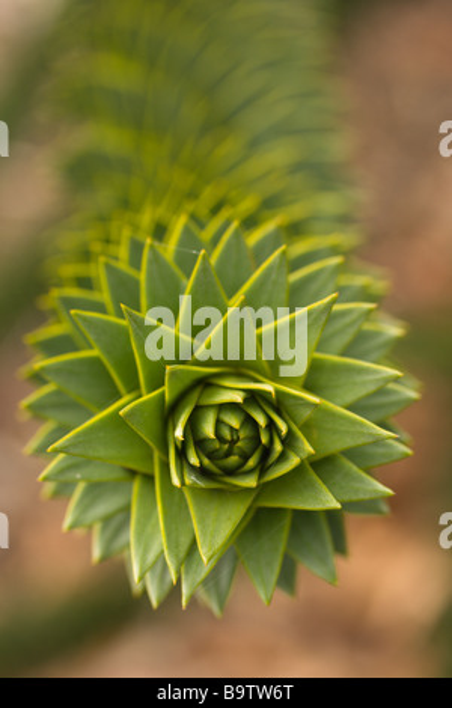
need distance the central leaf whorl at (228, 431) to the spiral leaf rosette at (217, 407)
~0.005 m.

How far off is the spiral leaf rosette at (217, 407) from whoever took this picture?
~0.179 m.

The green triangular leaf at (172, 518) and the spot at pixel (258, 442): distance?
~0.021 m.

Checking: how far is the central leaf whorl at (228, 431) from my camera right now?
~0.179 m.

I'm checking: the green triangular leaf at (172, 518) further than 0.1 m from the camera?
Yes.

